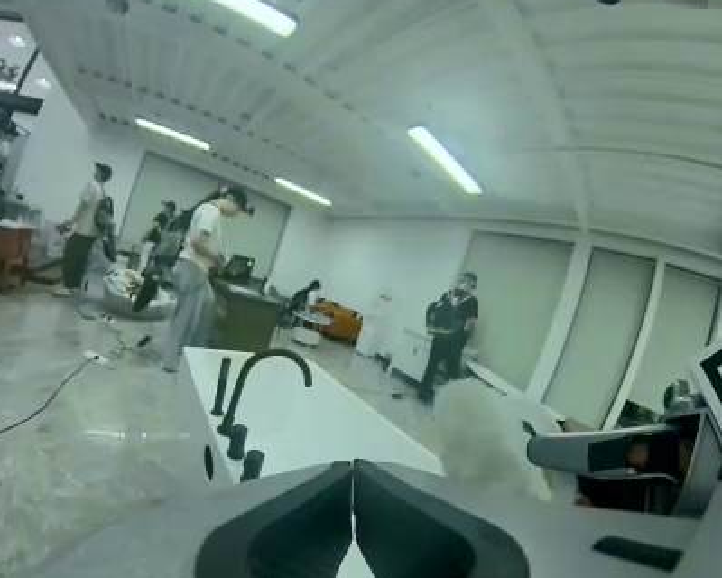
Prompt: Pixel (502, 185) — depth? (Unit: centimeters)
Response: 309.1 centimeters

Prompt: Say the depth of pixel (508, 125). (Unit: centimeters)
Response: 216.1 centimeters

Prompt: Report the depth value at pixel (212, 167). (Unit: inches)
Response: 184.8 inches

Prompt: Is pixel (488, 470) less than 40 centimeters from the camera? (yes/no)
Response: Yes

